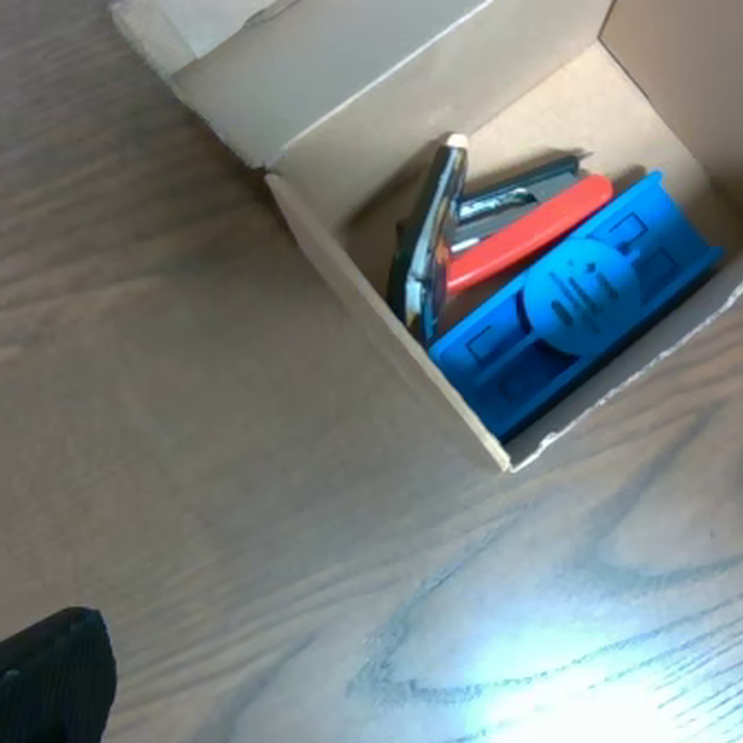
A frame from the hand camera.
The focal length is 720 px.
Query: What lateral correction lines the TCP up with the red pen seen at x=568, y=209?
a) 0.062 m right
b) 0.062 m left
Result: a
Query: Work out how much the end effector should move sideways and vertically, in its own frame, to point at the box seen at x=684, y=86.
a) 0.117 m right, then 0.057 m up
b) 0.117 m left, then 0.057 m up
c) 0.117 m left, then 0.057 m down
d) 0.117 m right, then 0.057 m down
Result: a
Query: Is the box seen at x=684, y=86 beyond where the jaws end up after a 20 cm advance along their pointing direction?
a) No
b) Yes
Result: b
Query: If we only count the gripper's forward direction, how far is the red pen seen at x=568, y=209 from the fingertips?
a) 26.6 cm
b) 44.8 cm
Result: a
